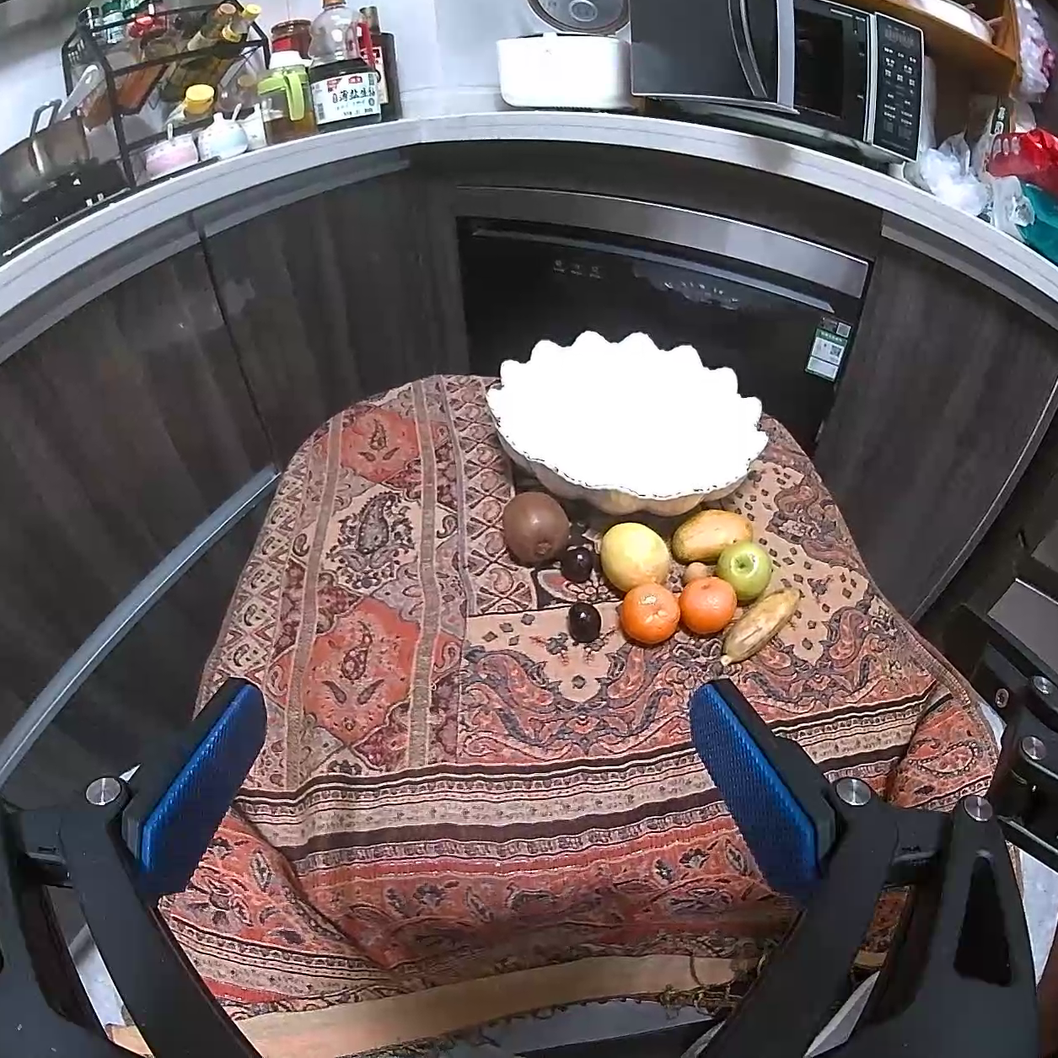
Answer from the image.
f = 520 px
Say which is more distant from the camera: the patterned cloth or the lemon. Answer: the lemon
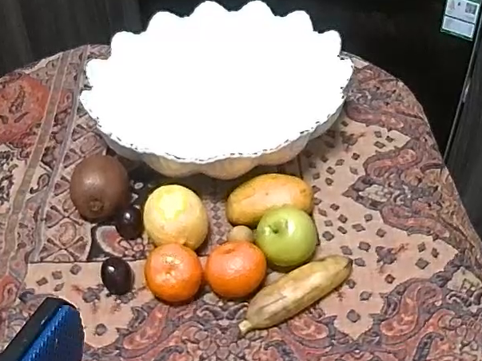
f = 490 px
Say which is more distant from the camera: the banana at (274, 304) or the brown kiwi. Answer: the brown kiwi
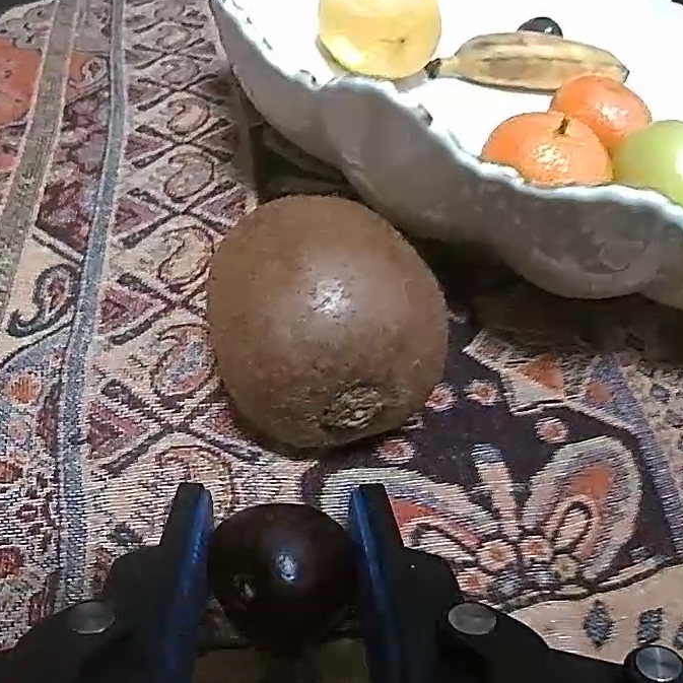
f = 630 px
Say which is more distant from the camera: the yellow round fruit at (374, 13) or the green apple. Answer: the yellow round fruit
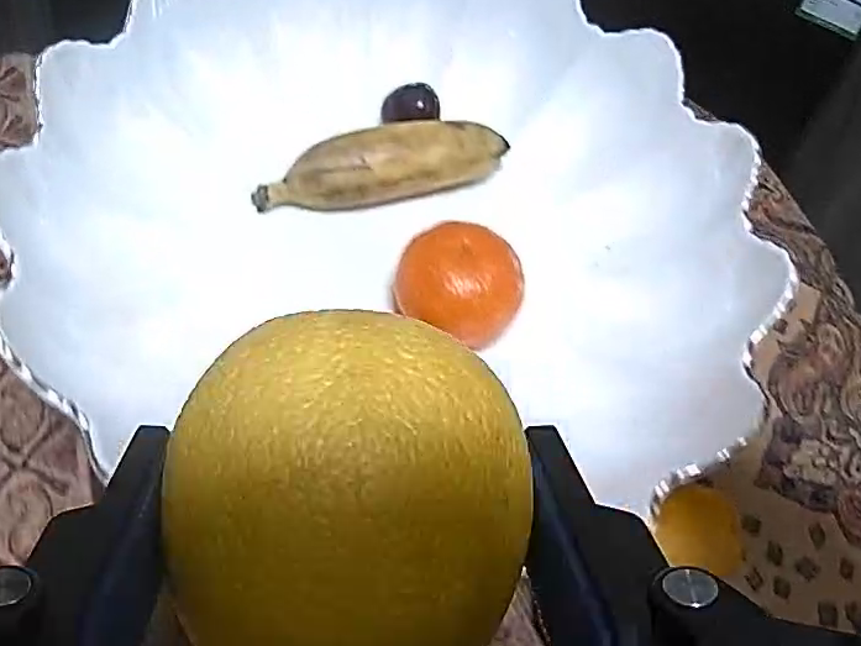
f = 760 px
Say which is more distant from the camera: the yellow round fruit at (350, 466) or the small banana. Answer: the small banana
